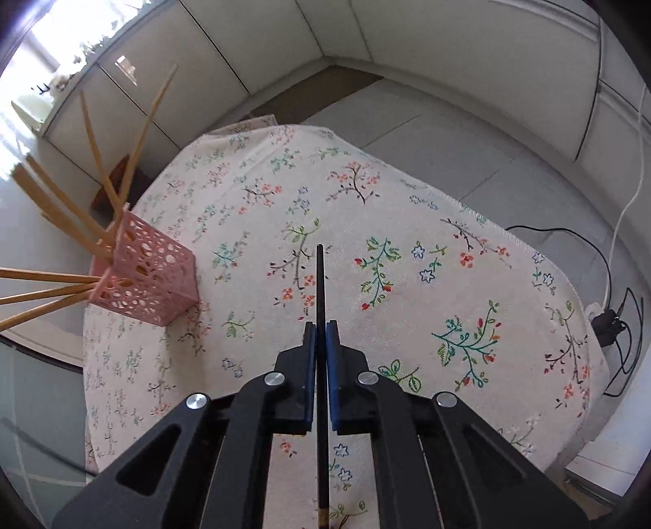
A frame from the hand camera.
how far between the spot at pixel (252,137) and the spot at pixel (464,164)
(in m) It's about 0.451 meters.
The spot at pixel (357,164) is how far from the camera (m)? It's 0.220 meters away.
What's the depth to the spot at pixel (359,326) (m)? It's 0.159 meters away.
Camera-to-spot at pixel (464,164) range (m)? The depth is 0.466 meters.
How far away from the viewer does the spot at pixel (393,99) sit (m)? Its depth is about 0.654 meters.
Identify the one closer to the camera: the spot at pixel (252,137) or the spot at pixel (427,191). The spot at pixel (427,191) is closest.
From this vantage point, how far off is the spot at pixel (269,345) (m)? Depth: 0.177 meters.
